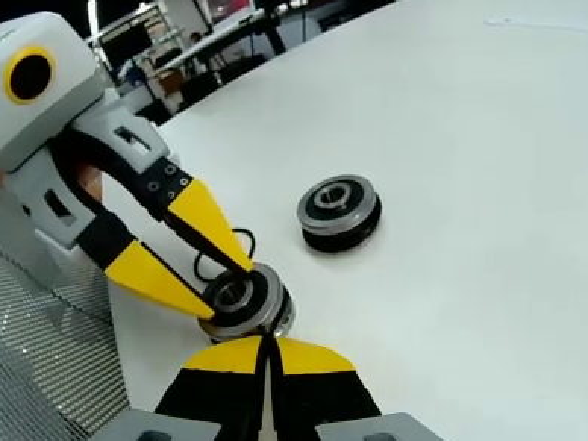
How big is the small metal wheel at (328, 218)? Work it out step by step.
Actual size ≈ 4.1 cm
Opposite edges: (301, 232), (376, 195)
Size in pixels = √((376 - 301)² + (232 - 195)²) = 84 px
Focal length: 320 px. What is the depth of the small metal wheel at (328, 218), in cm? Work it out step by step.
Depth = focal length · actual size / size in pixels = 320 · 4.1 / 84 = 15.6 cm
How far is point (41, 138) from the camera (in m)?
0.12
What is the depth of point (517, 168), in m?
0.14
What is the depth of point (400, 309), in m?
0.11
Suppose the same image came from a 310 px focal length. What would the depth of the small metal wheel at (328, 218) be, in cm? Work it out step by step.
Depth = focal length · actual size / size in pixels = 310 · 4.1 / 84 = 15.1 cm
